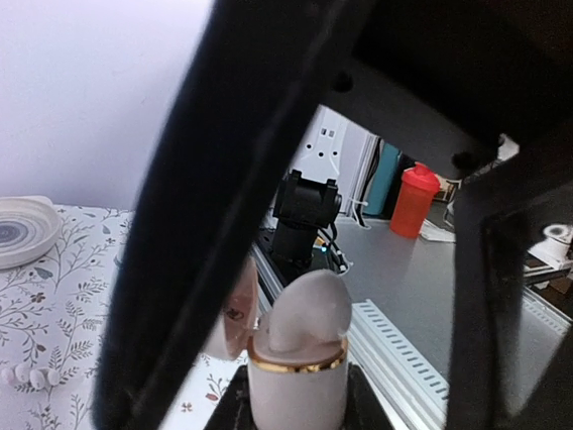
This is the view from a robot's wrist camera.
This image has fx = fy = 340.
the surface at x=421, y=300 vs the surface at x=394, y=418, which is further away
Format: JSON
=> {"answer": "surface at x=421, y=300"}
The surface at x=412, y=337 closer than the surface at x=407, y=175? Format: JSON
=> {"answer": true}
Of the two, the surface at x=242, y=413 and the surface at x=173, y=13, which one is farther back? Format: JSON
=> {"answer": "surface at x=173, y=13"}
